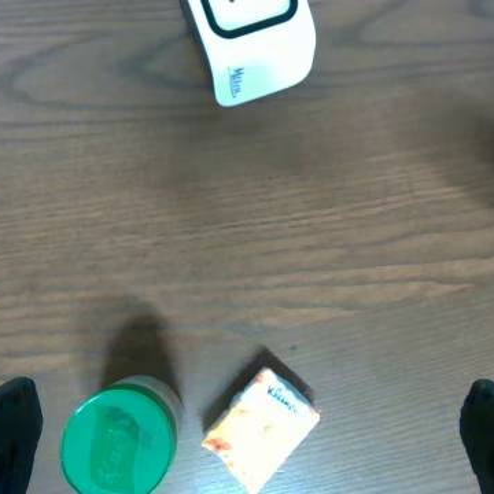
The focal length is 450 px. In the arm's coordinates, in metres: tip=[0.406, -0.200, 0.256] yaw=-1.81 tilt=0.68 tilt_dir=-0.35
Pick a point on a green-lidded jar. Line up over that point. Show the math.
Green-lidded jar: at (124, 426)
Spot straight below the gripper: (216, 363)
Offset right in the picture ≈ -0.054 m
Offset up in the picture ≈ -0.033 m
Picture right, in the arm's axes = (cos(yaw), sin(yaw)) = (cos(-1.81), sin(-1.81)) = (-0.237, -0.972)
Picture up, in the arm's axes = (-sin(yaw), cos(yaw)) = (0.972, -0.237)
Move = offset right · picture right + offset up · picture up = -0.054 · (-0.237, -0.972) + (-0.033) · (0.972, -0.237) = (-0.019, 0.060) m
Target = tip + move = (0.406, -0.200) + (-0.019, 0.060) = (0.387, -0.140) m
Distance to move = √((-0.019)² + 0.060²) = 0.063 m
Lined up before the move (within 0.02 m)? 0.063 ≥ 0.02, so no
